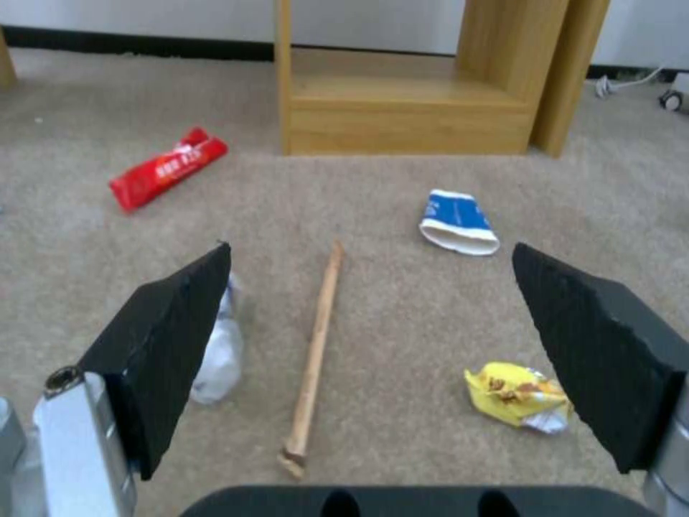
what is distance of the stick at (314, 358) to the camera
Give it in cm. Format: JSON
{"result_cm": 36.3}

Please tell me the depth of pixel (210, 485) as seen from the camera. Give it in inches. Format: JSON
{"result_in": 11.3}

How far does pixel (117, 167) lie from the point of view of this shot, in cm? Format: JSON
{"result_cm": 63.5}

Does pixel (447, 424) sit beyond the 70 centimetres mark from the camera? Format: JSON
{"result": false}

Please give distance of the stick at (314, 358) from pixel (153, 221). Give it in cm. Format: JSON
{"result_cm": 33.3}

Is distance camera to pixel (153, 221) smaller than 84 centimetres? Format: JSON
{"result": true}

